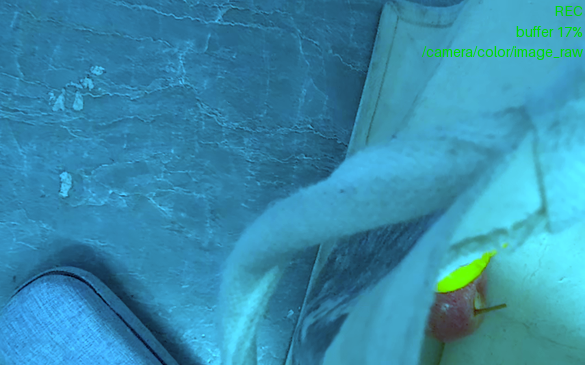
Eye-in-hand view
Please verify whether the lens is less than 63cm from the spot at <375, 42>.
Yes
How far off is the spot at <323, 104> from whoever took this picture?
32.6cm
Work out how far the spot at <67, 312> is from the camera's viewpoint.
28.7cm
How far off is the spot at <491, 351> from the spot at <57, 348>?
28.3cm
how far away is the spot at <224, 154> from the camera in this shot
32.2cm
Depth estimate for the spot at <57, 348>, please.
28.9cm
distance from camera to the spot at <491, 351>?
32.2cm
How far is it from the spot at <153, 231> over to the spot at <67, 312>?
6.3cm
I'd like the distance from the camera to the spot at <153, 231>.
32.1cm
